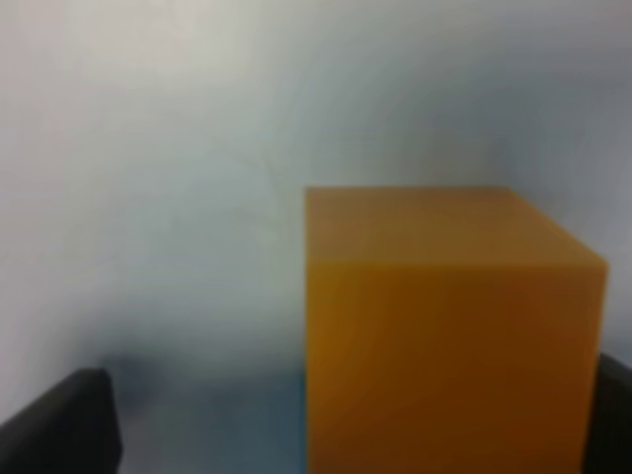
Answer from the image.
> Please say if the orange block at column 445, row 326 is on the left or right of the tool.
right
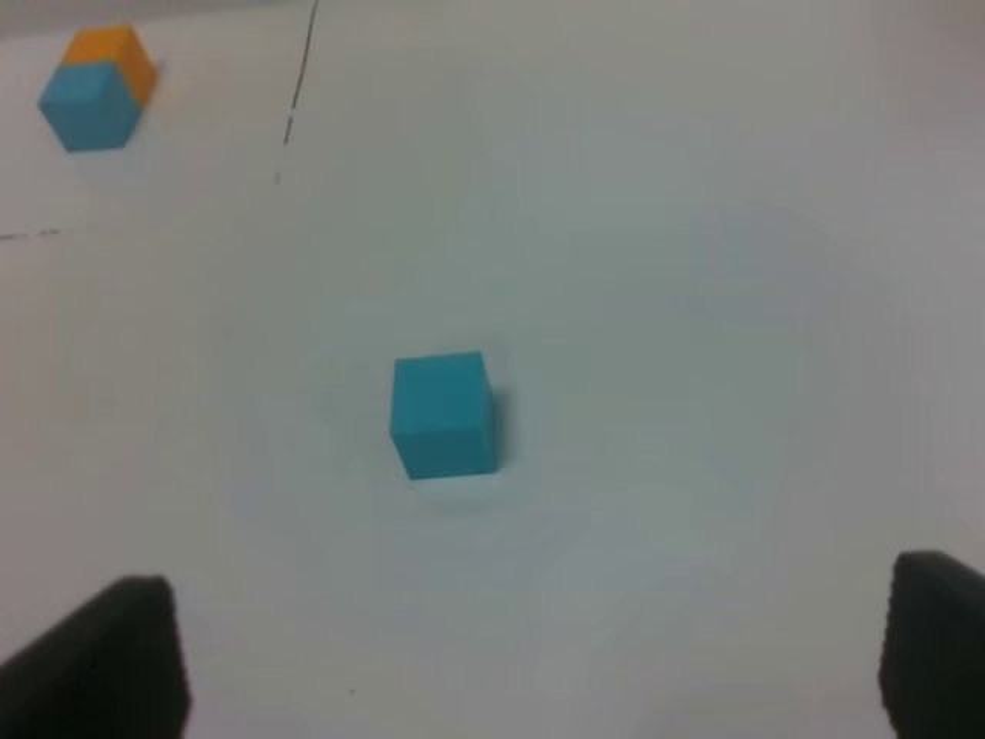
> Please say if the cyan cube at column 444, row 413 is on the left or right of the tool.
left
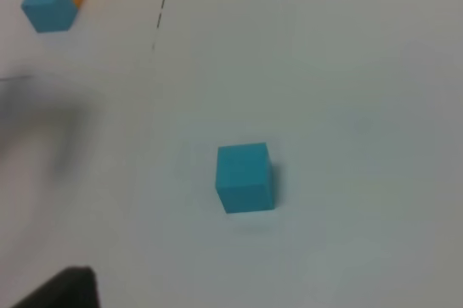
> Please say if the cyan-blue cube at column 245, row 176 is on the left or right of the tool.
left
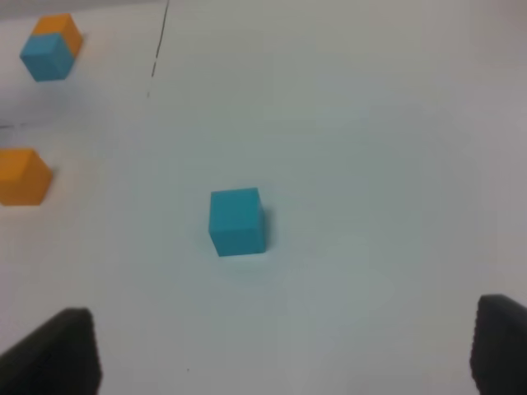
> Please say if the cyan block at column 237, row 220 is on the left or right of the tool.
left
